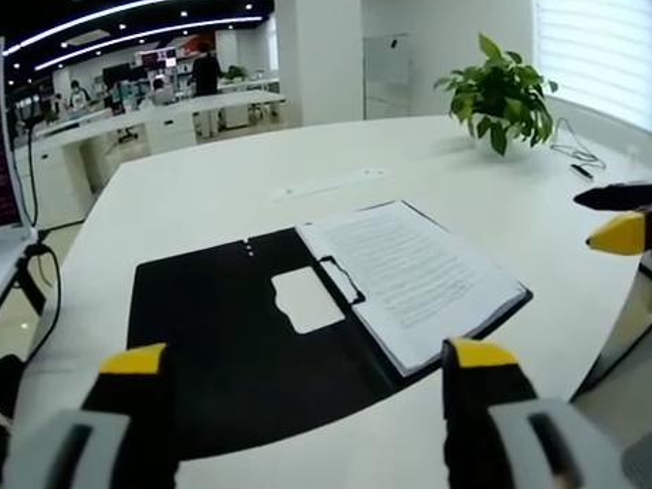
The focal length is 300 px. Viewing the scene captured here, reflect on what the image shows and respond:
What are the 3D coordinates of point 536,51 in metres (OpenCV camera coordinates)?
(1.777, -1.483, 1.600)

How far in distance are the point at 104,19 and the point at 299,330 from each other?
6.50m

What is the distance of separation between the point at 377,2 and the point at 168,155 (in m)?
3.67

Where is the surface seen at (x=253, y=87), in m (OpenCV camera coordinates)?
(-1.254, -2.728, 4.590)

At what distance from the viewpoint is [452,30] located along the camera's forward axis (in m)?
2.22

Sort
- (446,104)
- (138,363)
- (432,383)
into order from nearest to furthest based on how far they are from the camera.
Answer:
(138,363)
(432,383)
(446,104)

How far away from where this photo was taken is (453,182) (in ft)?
2.10

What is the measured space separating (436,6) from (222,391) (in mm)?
3500

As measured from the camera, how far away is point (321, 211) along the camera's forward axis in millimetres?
538

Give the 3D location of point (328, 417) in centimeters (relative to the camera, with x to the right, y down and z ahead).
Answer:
(0.5, 15.3, 23.2)

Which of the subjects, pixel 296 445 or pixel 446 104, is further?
pixel 446 104

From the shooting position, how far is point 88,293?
1.123ft

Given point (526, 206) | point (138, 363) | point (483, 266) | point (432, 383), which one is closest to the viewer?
point (138, 363)

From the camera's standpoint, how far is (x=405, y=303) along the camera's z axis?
0.33m

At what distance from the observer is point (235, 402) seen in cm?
24.0

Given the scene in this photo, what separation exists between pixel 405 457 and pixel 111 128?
2.60m

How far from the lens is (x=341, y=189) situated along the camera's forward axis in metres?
0.61

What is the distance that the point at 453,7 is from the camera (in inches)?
81.47

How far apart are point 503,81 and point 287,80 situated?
100.43 inches

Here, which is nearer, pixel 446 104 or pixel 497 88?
pixel 497 88

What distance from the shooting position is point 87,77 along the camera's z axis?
170.51 inches

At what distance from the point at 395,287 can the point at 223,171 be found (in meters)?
0.58
